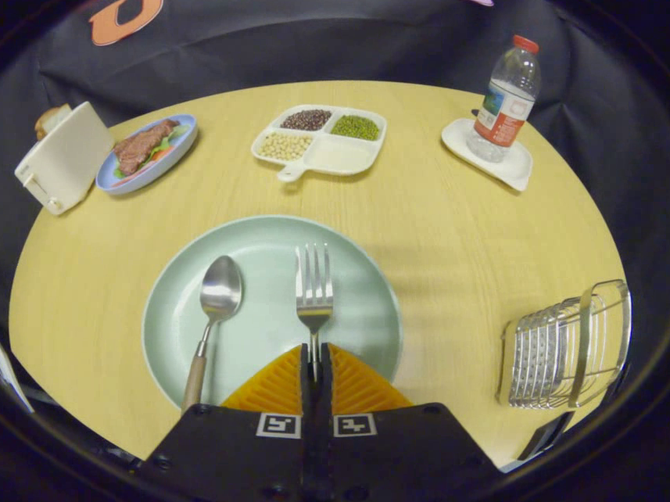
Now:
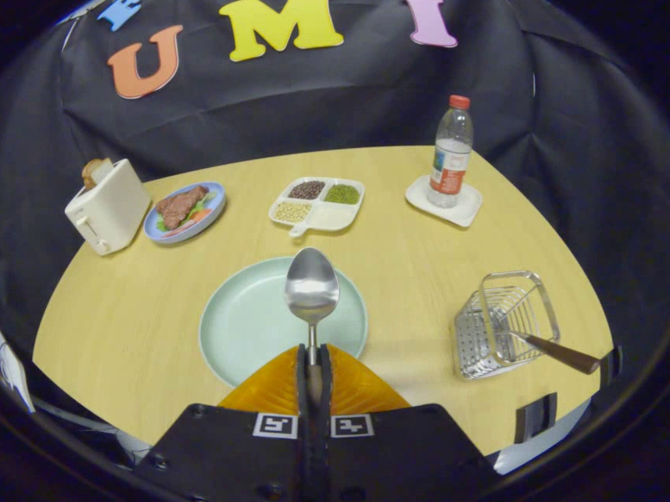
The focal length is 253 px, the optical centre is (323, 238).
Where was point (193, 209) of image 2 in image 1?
[156, 148]
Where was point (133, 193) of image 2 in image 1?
[90, 140]
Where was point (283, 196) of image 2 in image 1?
[273, 126]
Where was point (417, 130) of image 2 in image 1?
[442, 74]
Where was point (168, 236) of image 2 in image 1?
[122, 184]
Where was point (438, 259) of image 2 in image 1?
[491, 230]
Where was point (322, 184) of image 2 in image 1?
[328, 114]
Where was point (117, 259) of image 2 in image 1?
[71, 217]
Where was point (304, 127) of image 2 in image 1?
[306, 57]
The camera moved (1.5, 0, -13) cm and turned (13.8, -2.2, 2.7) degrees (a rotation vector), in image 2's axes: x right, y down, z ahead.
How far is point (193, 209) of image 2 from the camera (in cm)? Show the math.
Match in image 1: (156, 148)
Lens distortion: too large to triangulate
Estimated depth ≈ 48.5 cm
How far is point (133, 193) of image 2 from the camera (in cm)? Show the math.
Match in image 1: (90, 140)
Lens distortion: too large to triangulate
Estimated depth ≈ 46.4 cm
